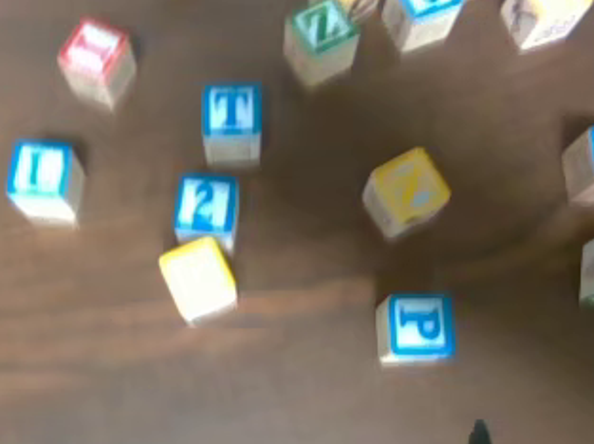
I'd like the distance from the camera to the red-lettered cube at [99, 55].
Around 32.9 cm.
Before the grasp: does the yellow block at [200, 279] fit within a 1.5 cm grip aperture?
Nope
In this image, is the red-lettered cube at [99, 55] narrower than 5 cm?
Yep
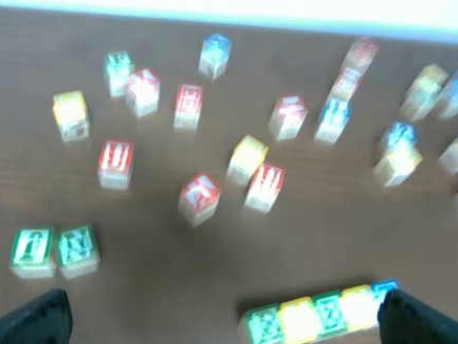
I'd like the distance from the camera to the green-lettered cube at [77, 244].
Around 30.0 cm.
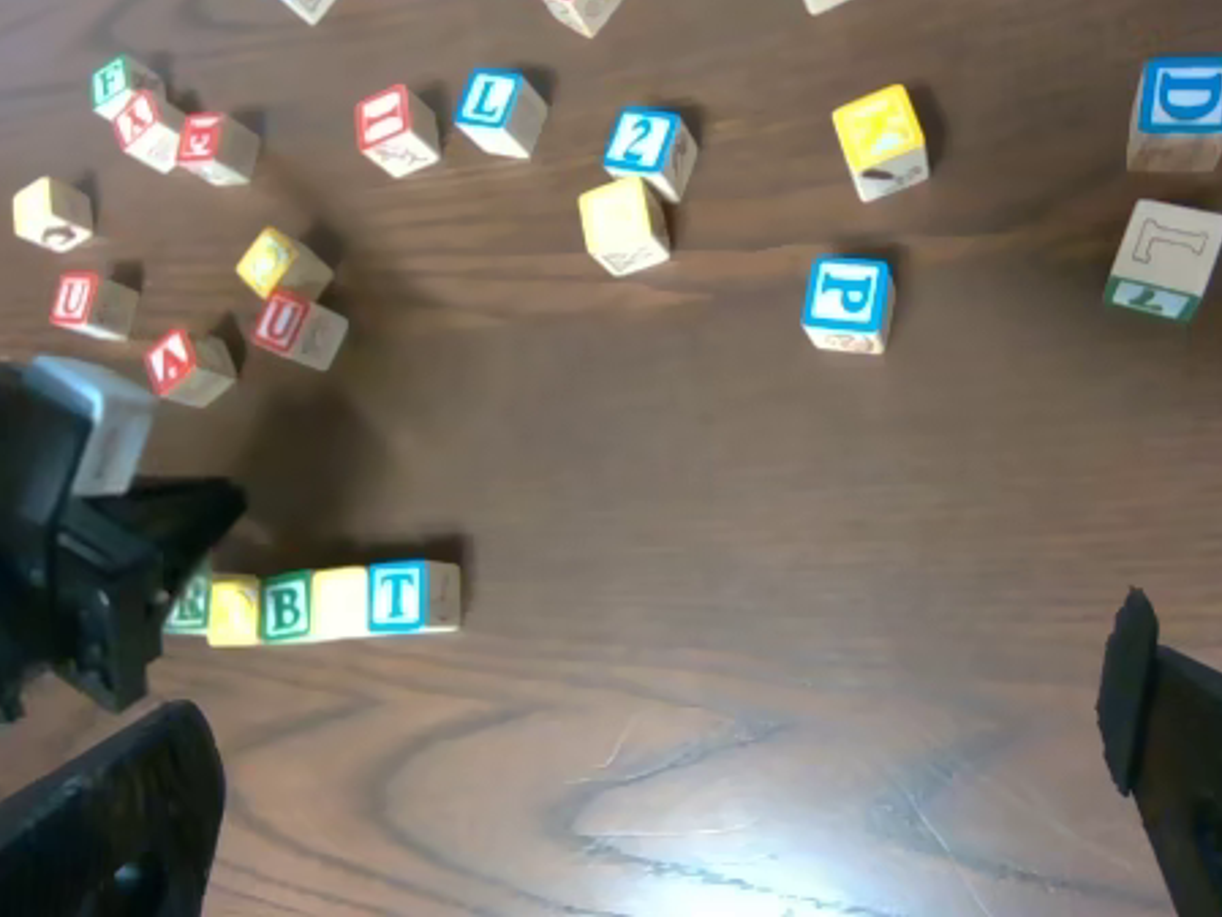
I'd like the distance from the camera to the red-lettered cube at [191, 371].
Around 45.9 cm.
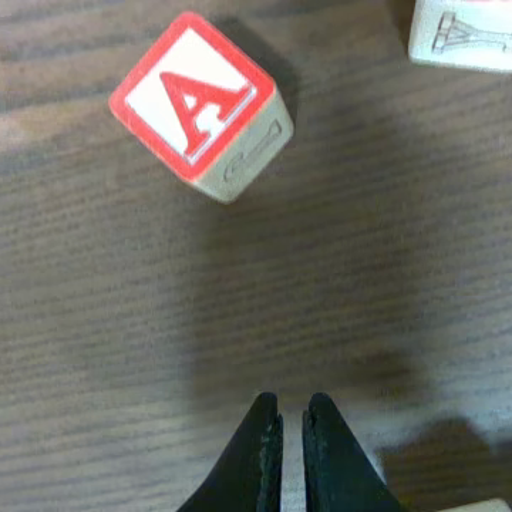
I'd like the distance from the camera to the cube at [196, 101].
Around 10.2 cm.
